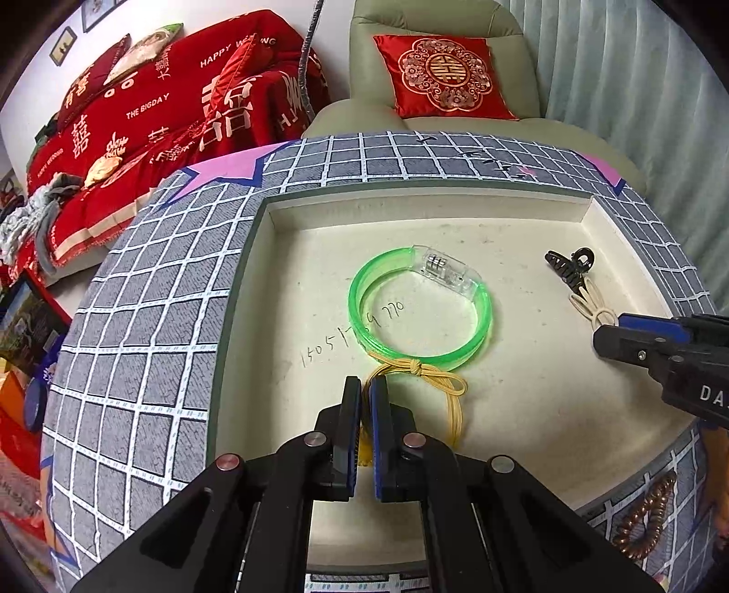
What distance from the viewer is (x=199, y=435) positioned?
12.1cm

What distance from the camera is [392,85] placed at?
0.693 metres

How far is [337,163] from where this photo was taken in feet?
0.893

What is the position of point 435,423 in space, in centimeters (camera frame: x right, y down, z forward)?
(3.1, 5.1, 12.0)

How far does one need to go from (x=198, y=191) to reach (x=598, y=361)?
0.414m

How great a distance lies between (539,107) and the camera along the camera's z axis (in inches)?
31.15

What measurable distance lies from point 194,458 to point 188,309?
0.338 feet

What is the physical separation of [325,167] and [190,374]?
236 millimetres

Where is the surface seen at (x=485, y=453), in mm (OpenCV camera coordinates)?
(54, 65, 109)

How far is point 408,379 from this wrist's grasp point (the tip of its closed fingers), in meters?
0.020

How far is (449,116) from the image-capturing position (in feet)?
2.210

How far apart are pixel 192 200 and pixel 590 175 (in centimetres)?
54.2

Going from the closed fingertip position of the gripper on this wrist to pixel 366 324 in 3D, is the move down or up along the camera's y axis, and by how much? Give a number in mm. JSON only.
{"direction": "up", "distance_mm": 28}

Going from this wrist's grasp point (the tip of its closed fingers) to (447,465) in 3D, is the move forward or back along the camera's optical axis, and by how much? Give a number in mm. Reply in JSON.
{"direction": "back", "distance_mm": 64}

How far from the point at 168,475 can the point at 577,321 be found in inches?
10.28

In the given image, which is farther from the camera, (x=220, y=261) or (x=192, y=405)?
(x=220, y=261)

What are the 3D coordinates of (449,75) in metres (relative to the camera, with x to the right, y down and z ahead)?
(0.251, -0.730, 0.614)

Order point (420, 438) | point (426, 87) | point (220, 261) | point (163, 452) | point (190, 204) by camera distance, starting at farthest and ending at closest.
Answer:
point (426, 87), point (190, 204), point (220, 261), point (163, 452), point (420, 438)

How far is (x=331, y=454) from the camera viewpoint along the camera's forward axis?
76 mm

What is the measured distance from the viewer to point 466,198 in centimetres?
18.9

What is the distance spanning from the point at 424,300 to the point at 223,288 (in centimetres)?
13.5

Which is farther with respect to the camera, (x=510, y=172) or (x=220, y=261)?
(x=510, y=172)

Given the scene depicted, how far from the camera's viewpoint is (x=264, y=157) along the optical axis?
307 millimetres

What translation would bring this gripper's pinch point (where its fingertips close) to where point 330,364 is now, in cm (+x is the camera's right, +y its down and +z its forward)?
(-1.9, -0.8, 1.0)

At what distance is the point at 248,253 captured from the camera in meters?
0.152

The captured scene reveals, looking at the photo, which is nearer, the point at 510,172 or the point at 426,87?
the point at 510,172

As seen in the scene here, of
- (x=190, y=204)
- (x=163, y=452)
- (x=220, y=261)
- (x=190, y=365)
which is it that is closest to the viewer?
(x=163, y=452)
